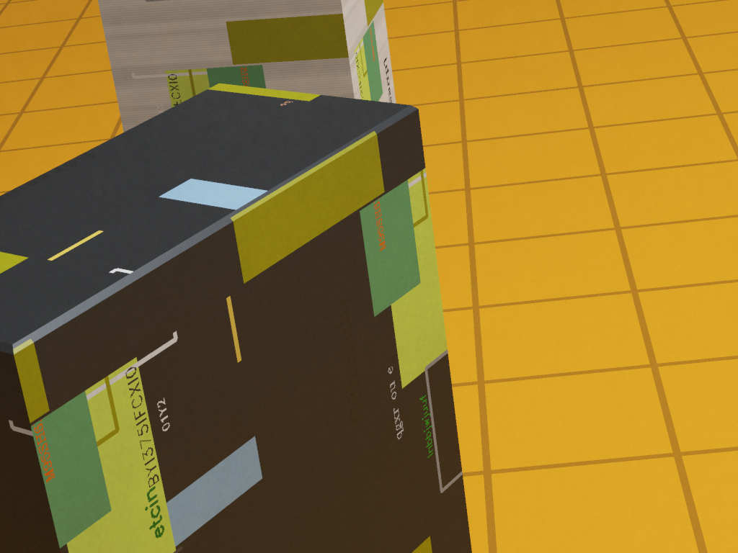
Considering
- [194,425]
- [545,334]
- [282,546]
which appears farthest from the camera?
[545,334]

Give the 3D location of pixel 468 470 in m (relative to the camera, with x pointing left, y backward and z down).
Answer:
(-0.028, -0.496, 0.055)

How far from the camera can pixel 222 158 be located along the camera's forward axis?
25.1 centimetres

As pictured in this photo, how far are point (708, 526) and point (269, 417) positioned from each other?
0.24 meters

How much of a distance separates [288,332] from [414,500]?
47mm

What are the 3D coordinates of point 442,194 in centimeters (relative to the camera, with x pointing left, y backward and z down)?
(-2.9, -68.6, -3.2)

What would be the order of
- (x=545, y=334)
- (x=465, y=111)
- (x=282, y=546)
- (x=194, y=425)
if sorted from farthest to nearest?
(x=465, y=111)
(x=545, y=334)
(x=282, y=546)
(x=194, y=425)

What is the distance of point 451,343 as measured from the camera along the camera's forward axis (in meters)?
0.57

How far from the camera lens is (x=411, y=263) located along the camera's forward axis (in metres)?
0.27

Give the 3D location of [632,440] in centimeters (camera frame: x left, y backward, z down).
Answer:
(-7.5, -49.9, 4.7)

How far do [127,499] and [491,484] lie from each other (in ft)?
0.90

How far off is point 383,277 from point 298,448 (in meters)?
0.03

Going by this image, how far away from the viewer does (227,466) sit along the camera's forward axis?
0.24 m

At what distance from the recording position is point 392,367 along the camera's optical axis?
267 millimetres

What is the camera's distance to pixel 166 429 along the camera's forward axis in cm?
22.6

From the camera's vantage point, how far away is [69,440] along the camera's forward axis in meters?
0.21

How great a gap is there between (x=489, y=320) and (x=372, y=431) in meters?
0.32

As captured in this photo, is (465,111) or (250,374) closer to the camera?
(250,374)

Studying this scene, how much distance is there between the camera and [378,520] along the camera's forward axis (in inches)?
10.63

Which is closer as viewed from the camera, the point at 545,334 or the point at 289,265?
the point at 289,265

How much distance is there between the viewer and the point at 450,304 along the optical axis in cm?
59.5

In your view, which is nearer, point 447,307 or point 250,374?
point 250,374

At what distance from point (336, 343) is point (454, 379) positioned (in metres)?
0.29
